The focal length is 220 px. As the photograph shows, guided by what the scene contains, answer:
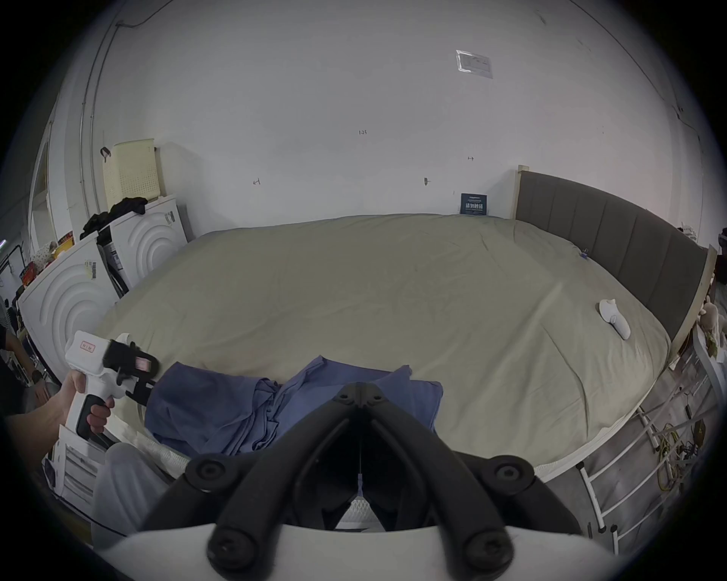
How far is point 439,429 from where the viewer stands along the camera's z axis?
0.221 metres

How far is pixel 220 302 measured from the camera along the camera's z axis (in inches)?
18.64

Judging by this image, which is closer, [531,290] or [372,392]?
[372,392]

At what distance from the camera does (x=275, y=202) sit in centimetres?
114.2

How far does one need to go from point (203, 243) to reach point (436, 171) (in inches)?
53.09

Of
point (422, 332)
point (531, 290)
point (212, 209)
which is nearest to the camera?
point (422, 332)

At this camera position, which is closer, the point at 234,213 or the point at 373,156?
the point at 373,156

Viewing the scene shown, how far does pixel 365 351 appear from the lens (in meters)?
0.337

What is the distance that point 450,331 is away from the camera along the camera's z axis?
36.2 cm

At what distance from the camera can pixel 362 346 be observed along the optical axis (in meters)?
0.348

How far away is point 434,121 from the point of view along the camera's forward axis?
88.4 cm

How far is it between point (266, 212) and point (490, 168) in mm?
1369

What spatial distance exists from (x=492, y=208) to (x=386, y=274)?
1063mm

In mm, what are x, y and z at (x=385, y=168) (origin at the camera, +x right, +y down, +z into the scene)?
(117, -664, 1045)

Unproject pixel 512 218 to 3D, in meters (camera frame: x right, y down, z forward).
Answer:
(0.944, -0.459, 1.102)

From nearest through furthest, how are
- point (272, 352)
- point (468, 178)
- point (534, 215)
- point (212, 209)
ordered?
point (272, 352) → point (534, 215) → point (468, 178) → point (212, 209)

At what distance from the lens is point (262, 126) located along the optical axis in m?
0.894

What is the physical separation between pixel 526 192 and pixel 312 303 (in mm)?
1254

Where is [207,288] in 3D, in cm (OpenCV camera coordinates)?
(-47.1, -0.8, 54.1)

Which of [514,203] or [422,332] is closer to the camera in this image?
[422,332]

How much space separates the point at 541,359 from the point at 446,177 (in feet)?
3.612

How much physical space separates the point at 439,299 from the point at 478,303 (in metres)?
0.088

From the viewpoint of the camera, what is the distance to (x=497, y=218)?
1.024 meters
